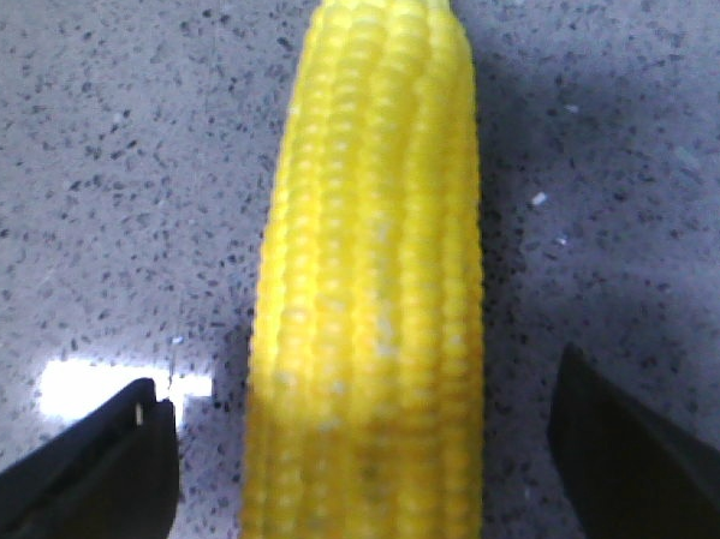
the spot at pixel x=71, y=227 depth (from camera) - 15.7 cm
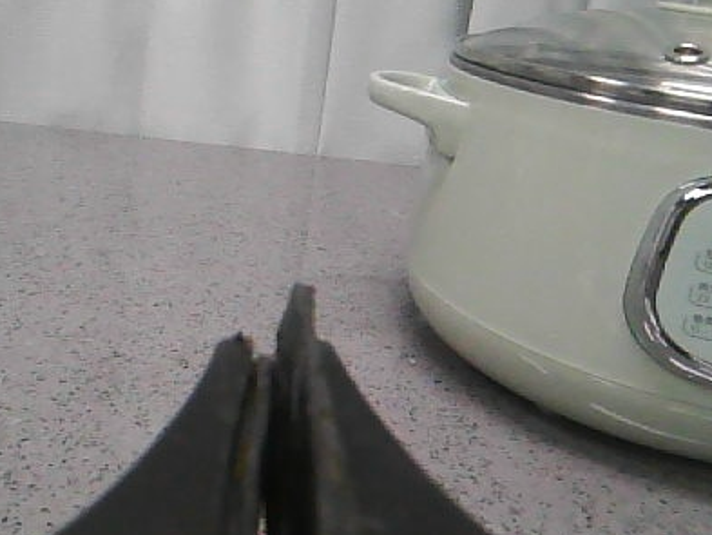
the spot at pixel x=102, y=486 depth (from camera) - 29.6 cm
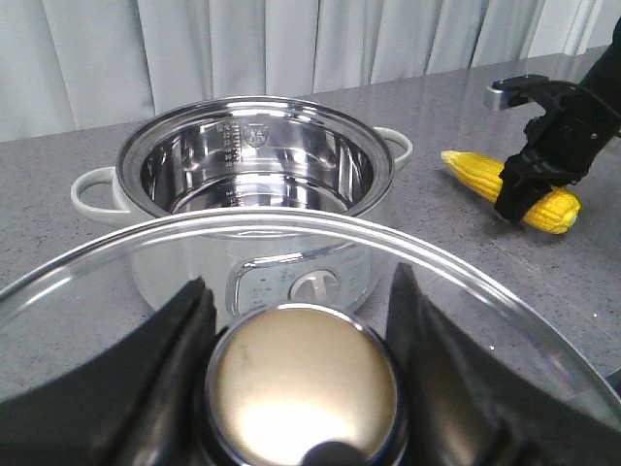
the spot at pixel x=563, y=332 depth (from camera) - 44.0 cm
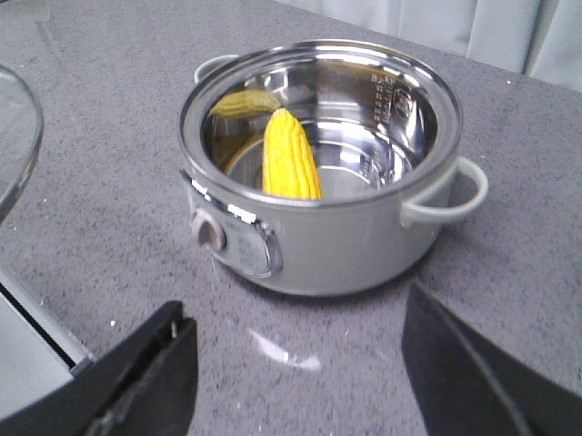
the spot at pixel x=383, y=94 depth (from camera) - 44.4 cm
